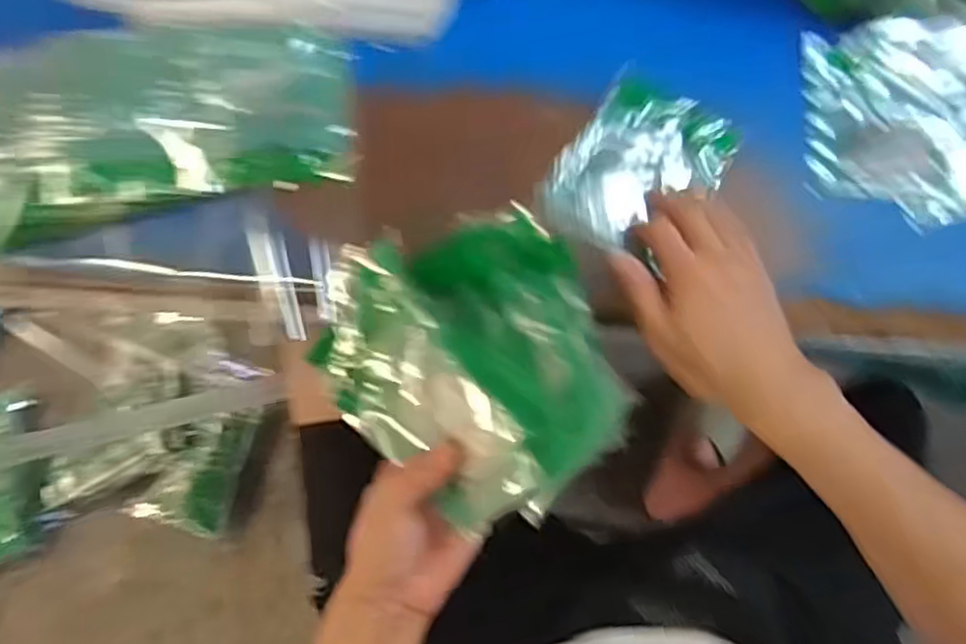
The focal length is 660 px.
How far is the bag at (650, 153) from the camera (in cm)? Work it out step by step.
Opposite edges: (682, 96), (593, 246)
Physical size ≈ 13.4 cm
Apparent size = √((682 − 593)² + (246 − 96)²) = 174 px
Distance from the camera = focal length × physical size / apparent size = 660 × 13.4 / 174 = 50.8 cm
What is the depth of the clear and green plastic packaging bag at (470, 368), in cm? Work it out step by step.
Opposite edges: (355, 246), (483, 534)
Physical size ≈ 18.7 cm
Apparent size = √((483 − 355)² + (534 − 246)²) = 315 px
Distance from the camera = focal length × physical size / apparent size = 660 × 18.7 / 315 = 39.2 cm
